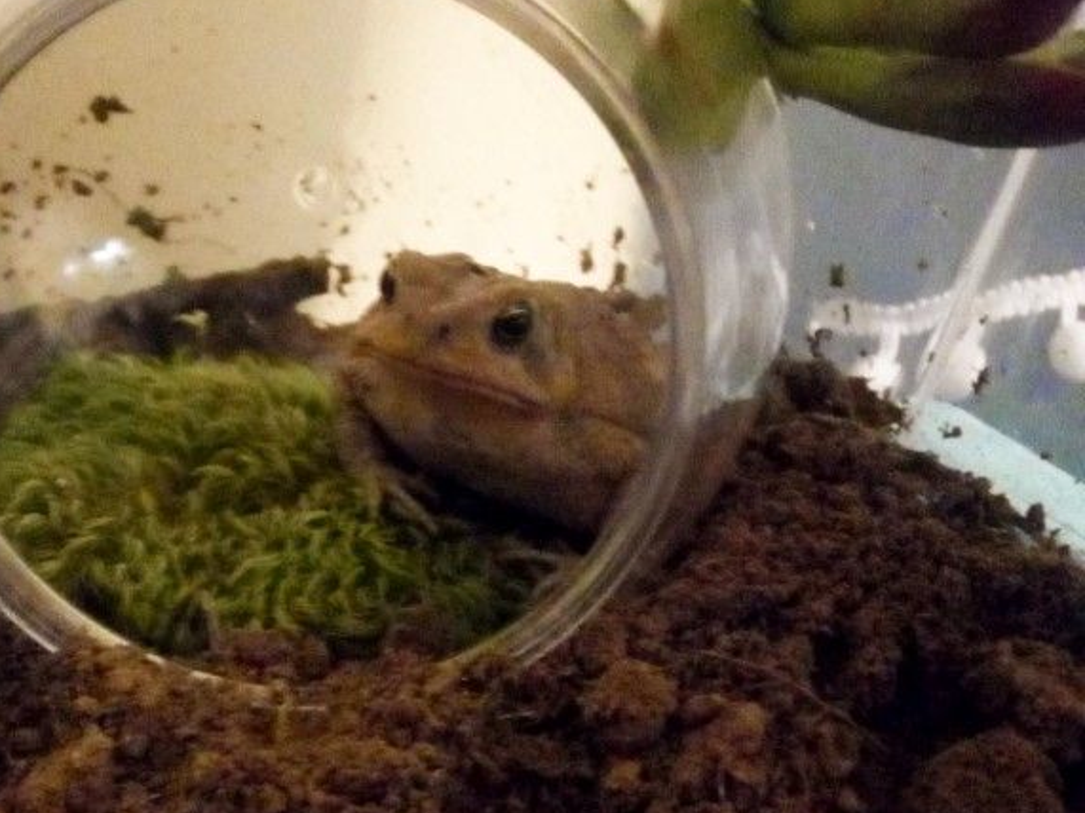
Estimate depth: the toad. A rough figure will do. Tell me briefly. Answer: Roughly 30 centimeters from the viewpoint.
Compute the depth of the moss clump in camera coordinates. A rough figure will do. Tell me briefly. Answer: 31 centimeters or so.
